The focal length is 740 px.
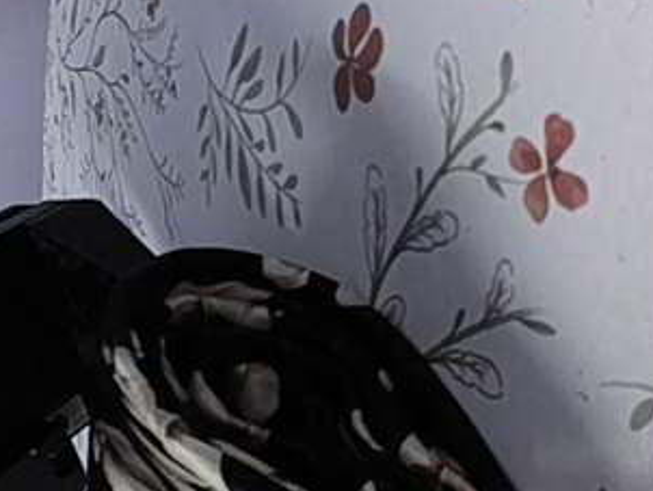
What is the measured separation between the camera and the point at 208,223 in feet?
0.594

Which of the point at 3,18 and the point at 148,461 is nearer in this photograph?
the point at 148,461

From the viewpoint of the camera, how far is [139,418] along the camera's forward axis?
9.0 centimetres

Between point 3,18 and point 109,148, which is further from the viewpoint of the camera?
point 3,18

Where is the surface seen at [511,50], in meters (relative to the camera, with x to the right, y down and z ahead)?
(0.022, -0.023, 0.084)

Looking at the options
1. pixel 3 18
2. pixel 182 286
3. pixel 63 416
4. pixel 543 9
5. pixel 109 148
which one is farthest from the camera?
pixel 3 18

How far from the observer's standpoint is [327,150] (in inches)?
4.94

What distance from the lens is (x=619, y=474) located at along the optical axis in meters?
0.073

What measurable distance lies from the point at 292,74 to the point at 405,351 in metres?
0.058

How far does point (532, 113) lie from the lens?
0.267 ft

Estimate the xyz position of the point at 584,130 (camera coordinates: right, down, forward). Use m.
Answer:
(0.028, -0.012, 0.075)

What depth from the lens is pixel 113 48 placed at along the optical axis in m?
0.271

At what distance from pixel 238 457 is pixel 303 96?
69mm

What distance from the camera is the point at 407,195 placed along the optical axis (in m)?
0.105

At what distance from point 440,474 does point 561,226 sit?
0.035 m

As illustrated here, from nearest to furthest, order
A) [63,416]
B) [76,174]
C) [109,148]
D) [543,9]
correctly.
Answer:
[543,9] → [63,416] → [109,148] → [76,174]

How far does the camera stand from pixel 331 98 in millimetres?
122

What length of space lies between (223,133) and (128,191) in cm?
10.0

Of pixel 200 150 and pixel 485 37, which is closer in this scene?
pixel 485 37

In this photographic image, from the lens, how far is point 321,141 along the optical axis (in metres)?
0.127

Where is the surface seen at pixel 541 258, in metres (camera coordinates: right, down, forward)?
(0.025, 0.002, 0.082)

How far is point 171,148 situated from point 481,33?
0.134 m

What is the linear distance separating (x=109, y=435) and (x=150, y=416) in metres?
0.014
